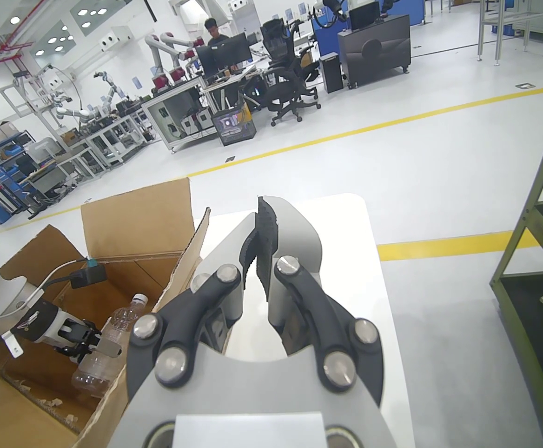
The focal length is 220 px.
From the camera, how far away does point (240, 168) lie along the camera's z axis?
7.891 feet

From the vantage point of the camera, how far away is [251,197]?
1912mm

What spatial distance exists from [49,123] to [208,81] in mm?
4119

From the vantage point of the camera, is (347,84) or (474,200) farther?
(347,84)

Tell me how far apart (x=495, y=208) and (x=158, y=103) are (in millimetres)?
4049

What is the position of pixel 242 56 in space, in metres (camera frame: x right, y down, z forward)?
(-0.427, -2.397, 3.032)

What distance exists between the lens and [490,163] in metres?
1.334

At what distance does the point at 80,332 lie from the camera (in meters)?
0.318

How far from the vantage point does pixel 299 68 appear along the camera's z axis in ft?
9.003

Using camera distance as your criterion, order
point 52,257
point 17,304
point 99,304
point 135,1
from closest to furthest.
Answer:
point 17,304
point 52,257
point 99,304
point 135,1

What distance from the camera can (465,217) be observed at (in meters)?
1.138

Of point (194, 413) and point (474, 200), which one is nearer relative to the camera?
point (194, 413)

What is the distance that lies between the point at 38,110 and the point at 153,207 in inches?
257.92

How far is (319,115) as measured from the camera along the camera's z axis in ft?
9.148

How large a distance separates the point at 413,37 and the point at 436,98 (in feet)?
10.285

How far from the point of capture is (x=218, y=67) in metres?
2.936

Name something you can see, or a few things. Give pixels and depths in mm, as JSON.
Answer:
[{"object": "table", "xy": [343, 237], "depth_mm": 477}]

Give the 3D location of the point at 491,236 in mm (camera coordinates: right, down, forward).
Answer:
(1021, 61, 1024)
